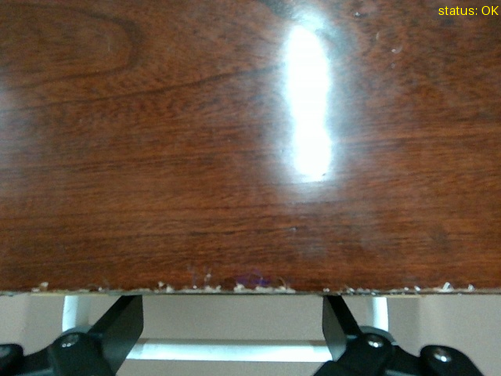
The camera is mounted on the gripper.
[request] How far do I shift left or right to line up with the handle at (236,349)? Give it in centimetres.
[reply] right: 0.2 cm
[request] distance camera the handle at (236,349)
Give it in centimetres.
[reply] 15.2 cm
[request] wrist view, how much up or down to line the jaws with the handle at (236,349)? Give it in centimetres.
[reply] down: 1.6 cm
